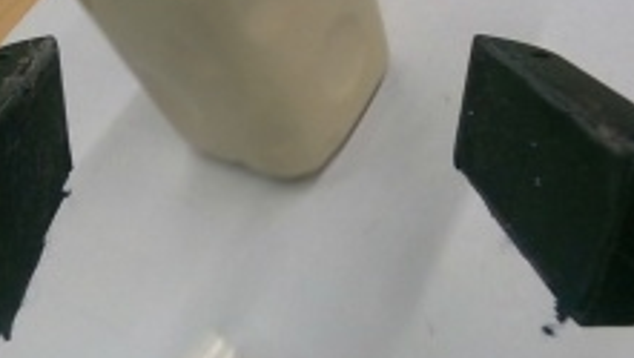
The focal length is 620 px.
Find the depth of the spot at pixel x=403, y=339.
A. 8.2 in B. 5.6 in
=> A. 8.2 in
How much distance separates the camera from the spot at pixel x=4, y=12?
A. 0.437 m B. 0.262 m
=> A. 0.437 m
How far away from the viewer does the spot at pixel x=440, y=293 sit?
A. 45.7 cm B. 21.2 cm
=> B. 21.2 cm
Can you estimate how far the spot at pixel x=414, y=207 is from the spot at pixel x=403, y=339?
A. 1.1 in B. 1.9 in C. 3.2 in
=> B. 1.9 in
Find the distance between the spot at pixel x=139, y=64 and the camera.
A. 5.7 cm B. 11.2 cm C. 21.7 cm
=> C. 21.7 cm
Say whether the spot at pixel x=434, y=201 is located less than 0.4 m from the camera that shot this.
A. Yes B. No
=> A. Yes
